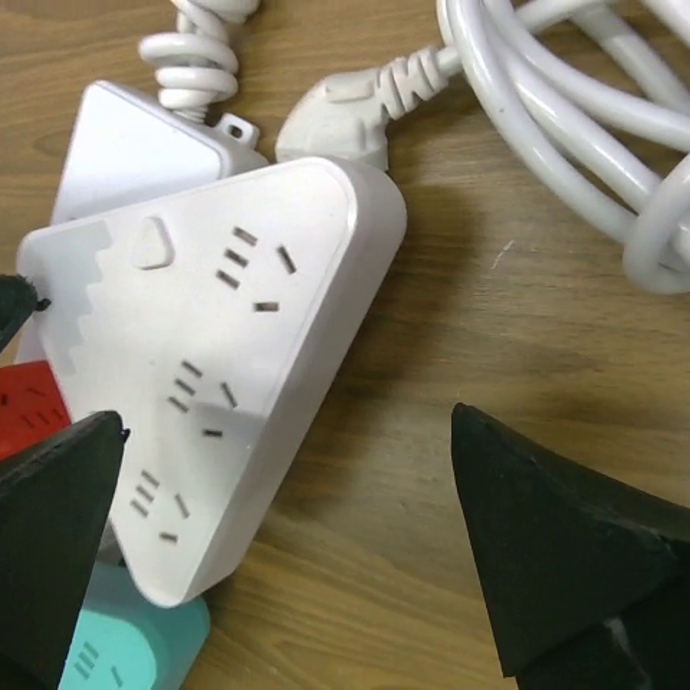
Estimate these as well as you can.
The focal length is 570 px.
**What side-to-side motion aligns the claw with the white plug @ (137, 151) (mm)? Leave out the unit. Use signs: + is right.**
-55

**Along the gripper's forward direction, how far do the fingertips have left to the white power strip @ (204, 316) (mm)? Leave out the unit.**
27

**How big is the sideways gap from the hand to the white power strip @ (204, 316), and which way (mm)? Leave out the unit. Count right as positive.**
-22

**How far must the end effector move forward until its tips are level with the white plug @ (137, 151) (mm)? Leave out the unit.**
105

